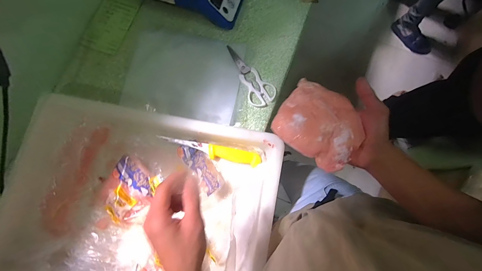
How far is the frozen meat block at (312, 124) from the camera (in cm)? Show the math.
Edge pixels: (287, 97), (357, 148)
True span across the view ≈ 15.0 cm
Apparent span = √((357 - 287)² + (148 - 97)²) = 87 px
Focal length ≈ 230 px
Depth = focal length × true span / apparent span = 230 × 15.0 / 87 = 39.7 cm
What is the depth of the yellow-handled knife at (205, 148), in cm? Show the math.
Edge pixels: (159, 137), (261, 157)
True span across the view ≈ 25.9 cm
Apparent span = √((261 - 159)² + (157 - 137)²) = 104 px
Depth = focal length × true span / apparent span = 230 × 25.9 / 104 = 57.3 cm
